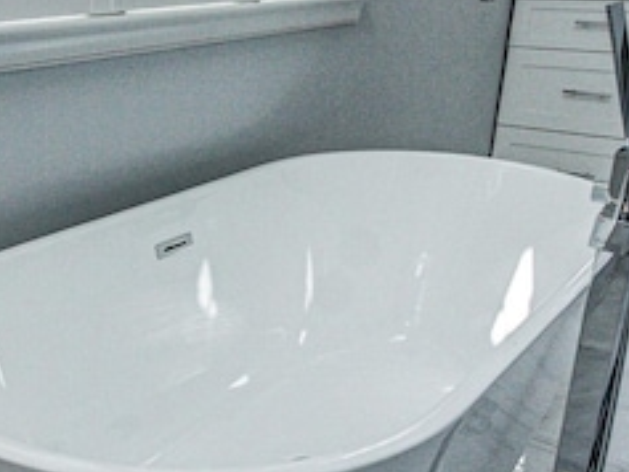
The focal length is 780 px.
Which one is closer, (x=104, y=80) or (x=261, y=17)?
(x=104, y=80)

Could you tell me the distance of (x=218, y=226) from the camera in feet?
5.45

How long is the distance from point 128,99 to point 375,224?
0.74 m

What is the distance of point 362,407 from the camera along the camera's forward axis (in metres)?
1.73

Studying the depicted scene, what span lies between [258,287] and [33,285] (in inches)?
24.9

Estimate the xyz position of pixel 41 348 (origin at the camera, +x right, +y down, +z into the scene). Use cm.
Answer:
(-46, 19, 125)

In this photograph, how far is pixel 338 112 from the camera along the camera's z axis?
230 centimetres

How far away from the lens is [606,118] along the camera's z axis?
312 cm

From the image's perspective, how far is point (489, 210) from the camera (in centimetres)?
201

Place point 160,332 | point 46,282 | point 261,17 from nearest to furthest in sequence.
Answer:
point 46,282 < point 160,332 < point 261,17

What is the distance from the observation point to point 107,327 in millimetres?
1406

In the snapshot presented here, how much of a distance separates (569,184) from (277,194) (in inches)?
25.8

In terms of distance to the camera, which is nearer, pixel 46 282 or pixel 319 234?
pixel 46 282

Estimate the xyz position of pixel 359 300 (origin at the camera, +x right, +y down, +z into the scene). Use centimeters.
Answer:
(10, 16, 196)

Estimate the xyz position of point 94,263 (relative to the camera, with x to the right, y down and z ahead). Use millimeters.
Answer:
(-400, 50, 1366)

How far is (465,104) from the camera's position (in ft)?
10.0

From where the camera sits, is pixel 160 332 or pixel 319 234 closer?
pixel 160 332

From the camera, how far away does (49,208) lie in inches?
55.6

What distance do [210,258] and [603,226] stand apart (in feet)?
2.45

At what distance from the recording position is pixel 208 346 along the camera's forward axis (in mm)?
1639

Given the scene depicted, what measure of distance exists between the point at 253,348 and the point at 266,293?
135 millimetres

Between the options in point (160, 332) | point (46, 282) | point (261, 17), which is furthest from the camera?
point (261, 17)

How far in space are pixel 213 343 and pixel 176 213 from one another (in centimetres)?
30
